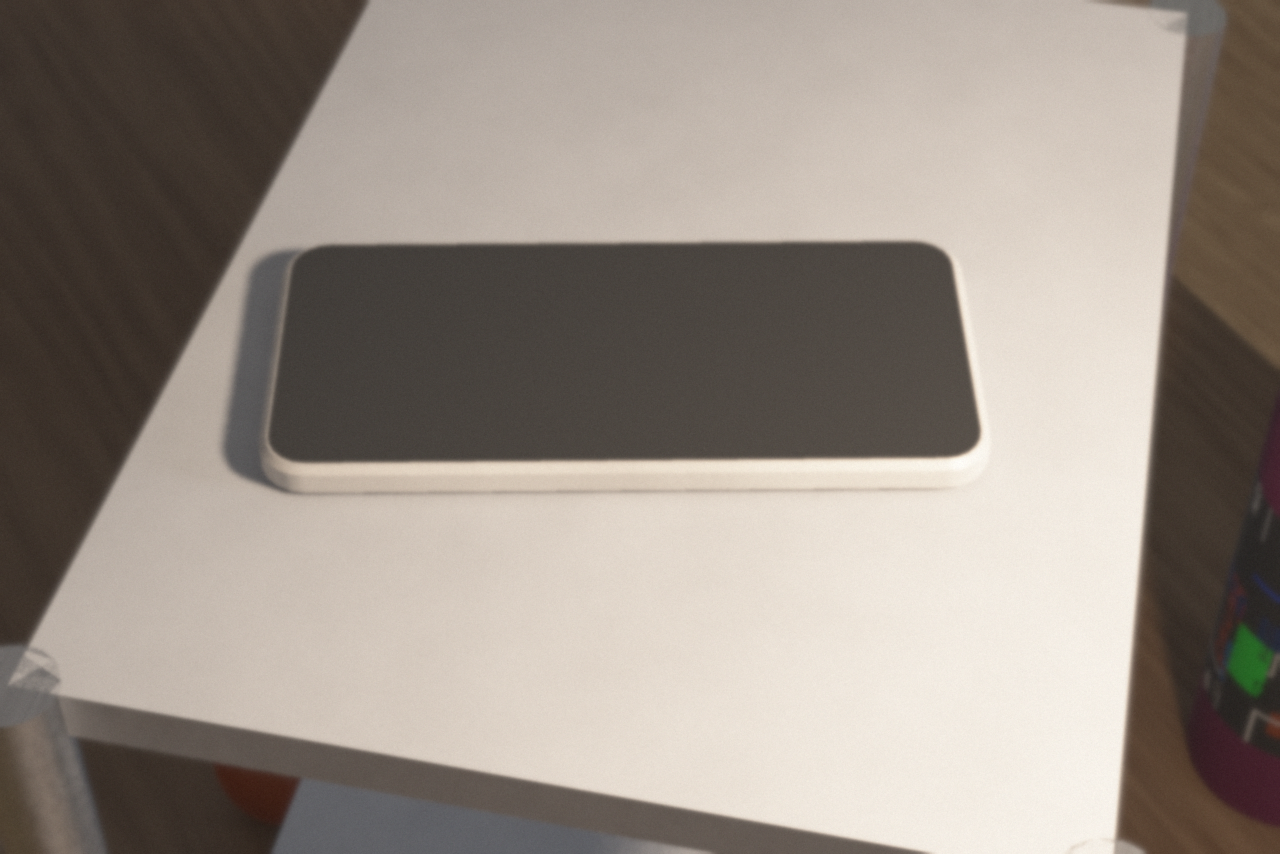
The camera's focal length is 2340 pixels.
* **the phone at <623, 367> z-depth:** 498mm.
* **point <222, 504> z-depth:** 480mm.
* **point <1278, 805> z-depth:** 884mm.
